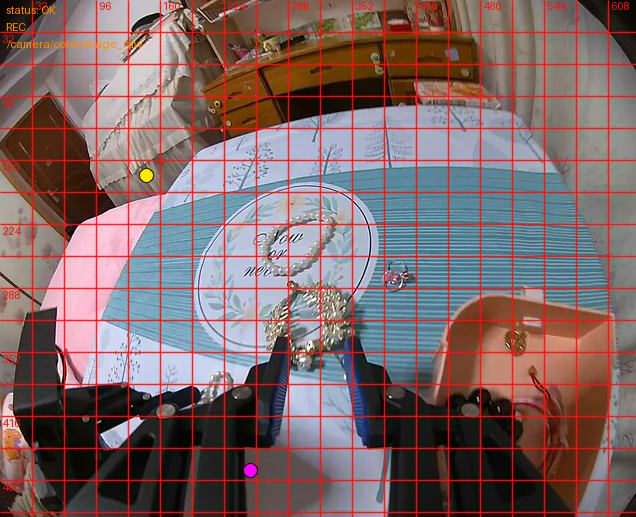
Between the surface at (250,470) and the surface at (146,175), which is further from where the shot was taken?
surface at (146,175)

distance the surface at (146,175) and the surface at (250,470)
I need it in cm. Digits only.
181.2

